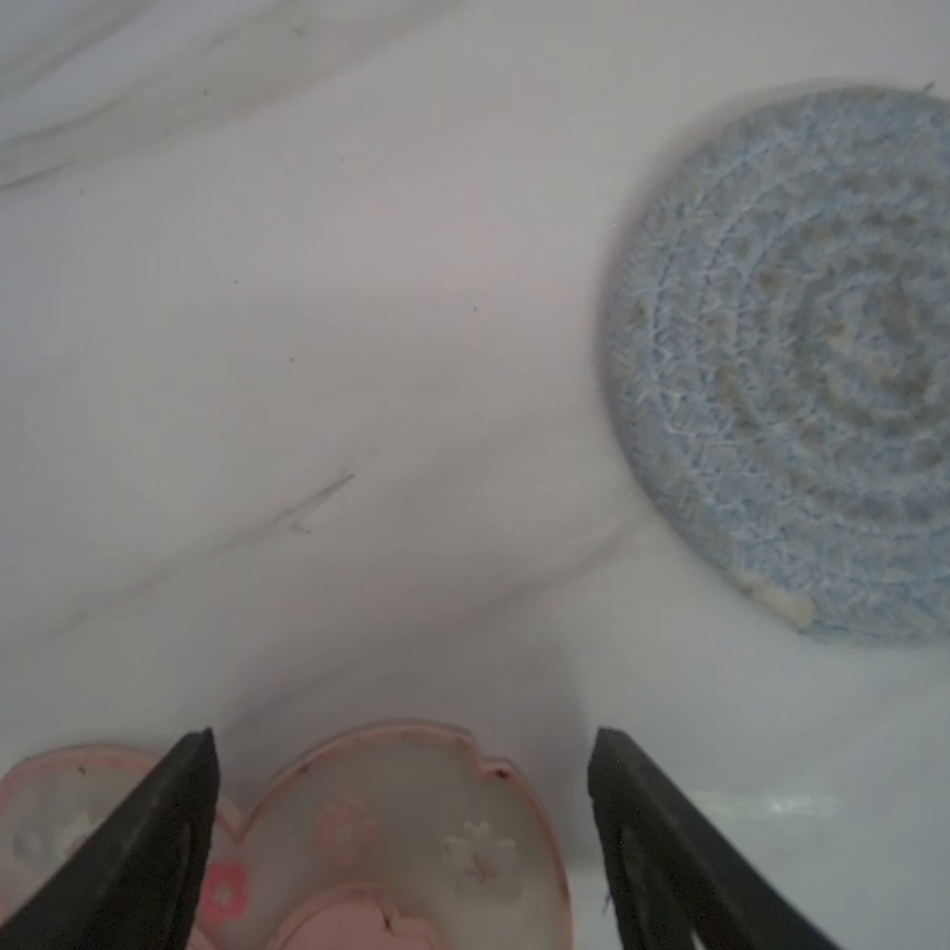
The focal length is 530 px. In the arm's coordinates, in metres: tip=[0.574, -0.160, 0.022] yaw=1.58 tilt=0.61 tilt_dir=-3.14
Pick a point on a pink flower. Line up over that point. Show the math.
Pink flower: pixel (394, 822)
Spot straight below the gripper: (407, 750)
Error right in the image ≈ -0.003 m
Error up in the image ≈ -0.012 m
Image right, in the arm's axes = (cos(yaw), sin(yaw)) = (cos(1.58), sin(1.58)) = (-0.009, 1.000)
Image up, in the arm's axes = (-sin(yaw), cos(yaw)) = (-1.000, -0.009)
Move = error right × image right + error up × image up = -0.003 × (-0.009, 1.000) + (-0.012) × (-1.000, -0.009) = (0.012, -0.003) m
New position = tip + move = (0.574, -0.160) + (0.012, -0.003) = (0.586, -0.163) m
Length of the move = √(0.012² + (-0.003)²) = 0.012 m
Lined up before moving (within 0.02 m)? 0.012 < 0.02, so yes
